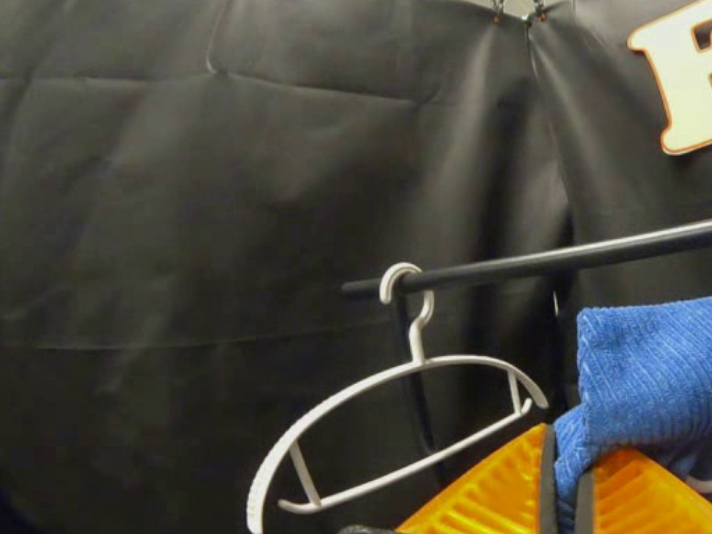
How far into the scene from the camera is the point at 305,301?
56.0 centimetres

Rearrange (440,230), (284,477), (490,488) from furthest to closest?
(440,230) → (284,477) → (490,488)

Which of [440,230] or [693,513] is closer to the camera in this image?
[693,513]

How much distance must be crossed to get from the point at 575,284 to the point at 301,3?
2.484ft

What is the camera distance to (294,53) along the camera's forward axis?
614 mm

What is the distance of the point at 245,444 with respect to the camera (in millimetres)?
502

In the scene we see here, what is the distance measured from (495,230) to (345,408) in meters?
0.393

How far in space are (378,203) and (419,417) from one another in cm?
35.8

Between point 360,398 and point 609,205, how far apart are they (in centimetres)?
55.8

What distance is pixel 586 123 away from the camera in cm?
72.0

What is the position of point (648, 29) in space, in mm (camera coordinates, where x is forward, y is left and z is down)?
(584, -499, -516)

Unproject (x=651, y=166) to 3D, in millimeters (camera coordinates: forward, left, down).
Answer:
(604, -486, -194)

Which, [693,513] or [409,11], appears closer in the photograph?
[693,513]

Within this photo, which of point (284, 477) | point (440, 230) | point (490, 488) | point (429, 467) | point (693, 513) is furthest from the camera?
point (440, 230)

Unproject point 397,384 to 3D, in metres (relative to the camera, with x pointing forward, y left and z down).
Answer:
(0.590, -0.045, 0.179)

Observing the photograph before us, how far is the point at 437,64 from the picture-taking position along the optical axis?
71.8cm

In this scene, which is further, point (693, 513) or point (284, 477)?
point (284, 477)

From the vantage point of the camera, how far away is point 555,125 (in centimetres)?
78.4

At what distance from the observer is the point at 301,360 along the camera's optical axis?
548 mm

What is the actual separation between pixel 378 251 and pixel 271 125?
9.60 inches

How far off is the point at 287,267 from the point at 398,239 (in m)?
0.168

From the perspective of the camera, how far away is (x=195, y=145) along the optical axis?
53.7cm

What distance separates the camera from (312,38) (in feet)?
2.068
